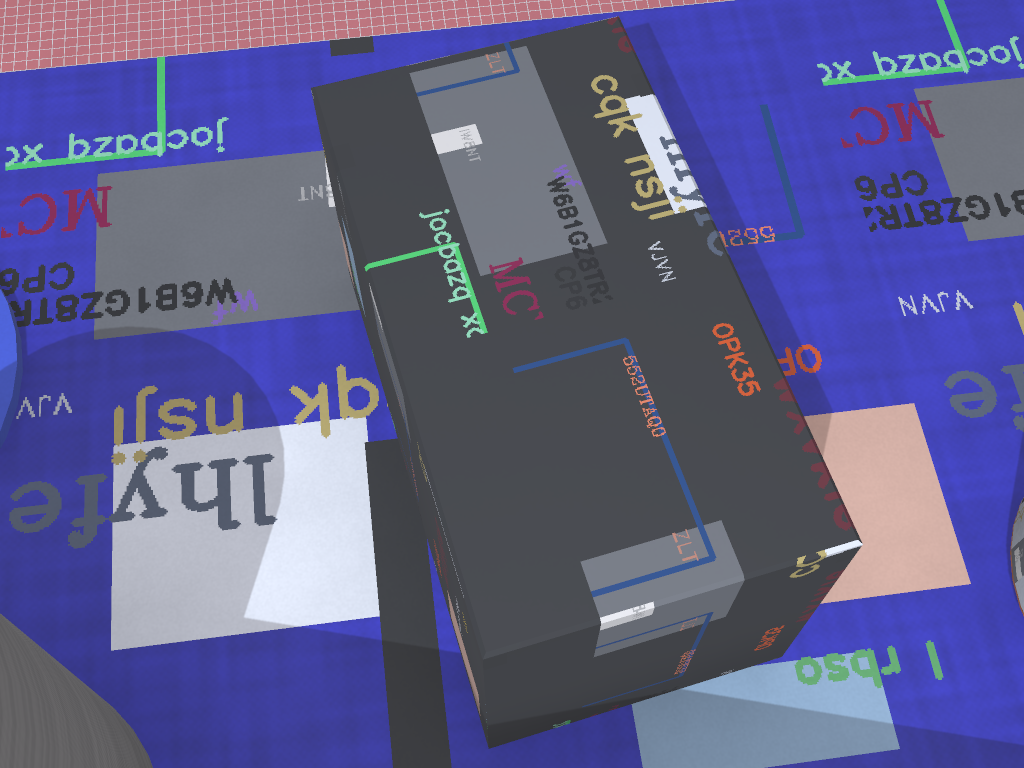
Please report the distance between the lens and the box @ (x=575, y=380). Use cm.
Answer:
22.6
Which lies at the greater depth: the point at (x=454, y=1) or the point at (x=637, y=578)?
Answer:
point at (x=454, y=1)
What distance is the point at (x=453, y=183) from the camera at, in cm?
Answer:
24.6
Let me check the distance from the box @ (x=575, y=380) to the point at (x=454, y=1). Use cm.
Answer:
108.3
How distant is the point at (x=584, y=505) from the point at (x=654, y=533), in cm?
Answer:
1.3
